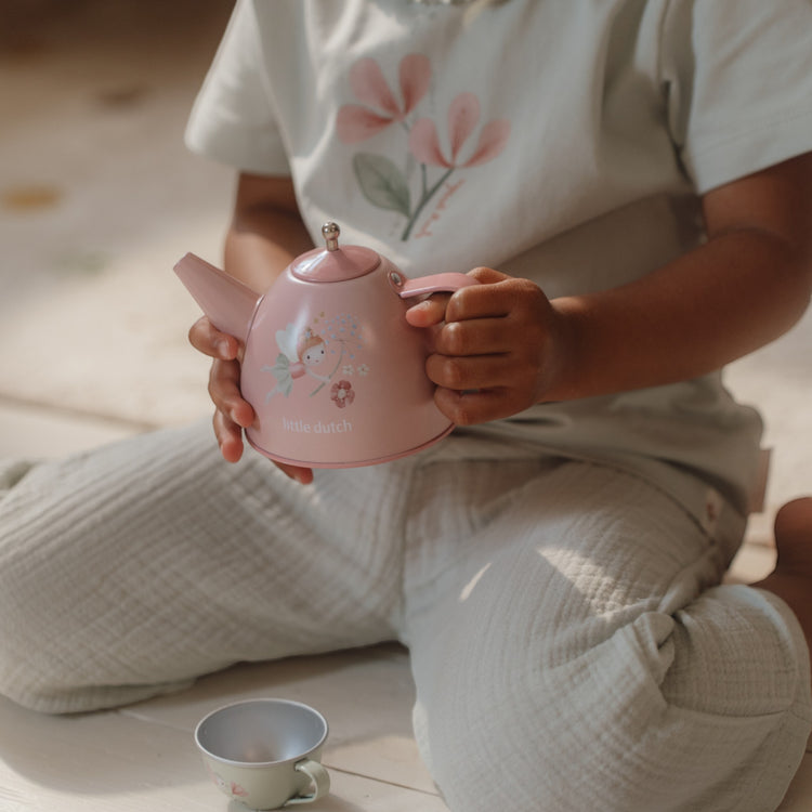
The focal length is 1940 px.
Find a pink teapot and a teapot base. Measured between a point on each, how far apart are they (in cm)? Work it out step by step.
Pink teapot: pixel (330, 355), depth ≈ 89.1 cm
Teapot base: pixel (350, 462), depth ≈ 90.5 cm
Offset across the image ≈ 5.0 cm
Depth offset = 90.5 − 89.1 = 1.4 cm
Straight-line distance = √(offset across the image² + depth offset²) = √(5.0² + 1.4²) = 5.2 cm
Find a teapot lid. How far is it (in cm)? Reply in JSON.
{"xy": [335, 260], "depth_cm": 90.1}
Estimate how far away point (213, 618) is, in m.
1.087
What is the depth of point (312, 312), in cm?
89.0
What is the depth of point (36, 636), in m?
1.060
